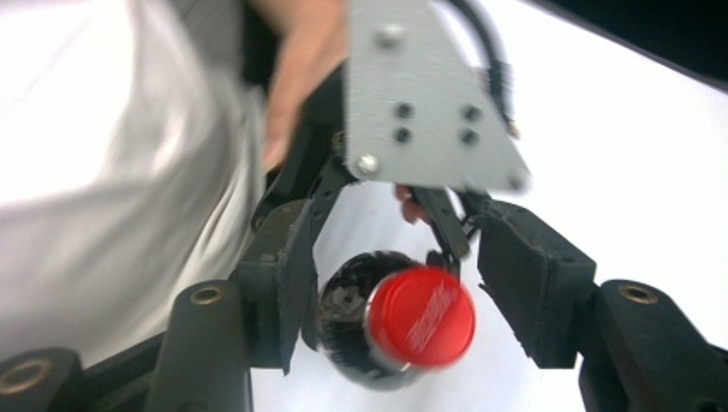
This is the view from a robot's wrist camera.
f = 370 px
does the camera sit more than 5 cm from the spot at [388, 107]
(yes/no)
yes
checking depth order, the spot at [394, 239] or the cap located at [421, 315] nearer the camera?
the cap located at [421, 315]
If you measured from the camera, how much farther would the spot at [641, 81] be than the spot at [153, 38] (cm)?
14.7 cm
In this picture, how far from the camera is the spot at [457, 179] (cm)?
11.8 cm
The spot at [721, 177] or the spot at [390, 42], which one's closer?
the spot at [390, 42]
